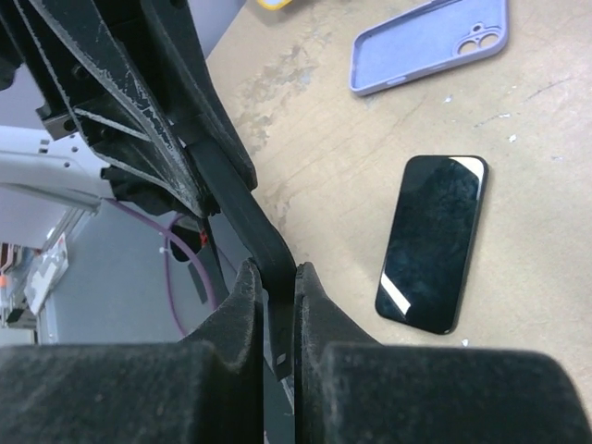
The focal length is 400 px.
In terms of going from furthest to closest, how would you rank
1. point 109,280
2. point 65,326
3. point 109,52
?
point 65,326 > point 109,280 > point 109,52

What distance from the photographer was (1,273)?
1.17 metres

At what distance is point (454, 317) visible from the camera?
30.8cm

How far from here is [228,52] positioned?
624 millimetres

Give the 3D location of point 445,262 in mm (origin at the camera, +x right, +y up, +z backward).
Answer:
(119, -32, -323)

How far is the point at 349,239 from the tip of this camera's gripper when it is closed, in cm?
25.3

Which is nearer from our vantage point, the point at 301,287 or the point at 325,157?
the point at 301,287

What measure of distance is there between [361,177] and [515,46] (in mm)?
169

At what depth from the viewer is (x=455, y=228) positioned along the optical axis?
0.32m

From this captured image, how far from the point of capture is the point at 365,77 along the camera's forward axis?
42.7cm

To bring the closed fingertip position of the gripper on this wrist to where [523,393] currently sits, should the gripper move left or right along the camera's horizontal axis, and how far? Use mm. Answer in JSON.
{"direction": "right", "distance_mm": 24}

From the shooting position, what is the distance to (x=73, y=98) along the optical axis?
0.559ft

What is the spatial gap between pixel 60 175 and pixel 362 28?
36.7cm

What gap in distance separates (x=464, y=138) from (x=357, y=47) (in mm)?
171

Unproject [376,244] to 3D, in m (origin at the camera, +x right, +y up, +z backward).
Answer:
(0.074, -0.021, -0.377)

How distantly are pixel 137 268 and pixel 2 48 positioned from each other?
43.6 centimetres

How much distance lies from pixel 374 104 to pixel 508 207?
0.572 ft

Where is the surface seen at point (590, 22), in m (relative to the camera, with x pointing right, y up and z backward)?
(0.221, 0.149, -0.306)

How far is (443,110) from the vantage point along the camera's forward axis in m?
0.36

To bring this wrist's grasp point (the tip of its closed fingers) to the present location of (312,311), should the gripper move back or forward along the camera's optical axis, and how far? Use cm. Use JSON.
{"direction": "back", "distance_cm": 5.5}

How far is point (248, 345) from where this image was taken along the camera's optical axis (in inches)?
2.92

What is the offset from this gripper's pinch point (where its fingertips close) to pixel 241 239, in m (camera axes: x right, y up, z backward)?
(-0.012, 0.012, 0.015)

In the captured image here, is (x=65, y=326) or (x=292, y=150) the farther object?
(x=65, y=326)

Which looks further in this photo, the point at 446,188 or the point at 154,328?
the point at 154,328

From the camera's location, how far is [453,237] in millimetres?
323

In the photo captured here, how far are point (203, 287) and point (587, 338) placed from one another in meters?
0.40

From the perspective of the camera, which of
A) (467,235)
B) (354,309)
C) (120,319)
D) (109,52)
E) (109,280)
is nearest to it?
(109,52)
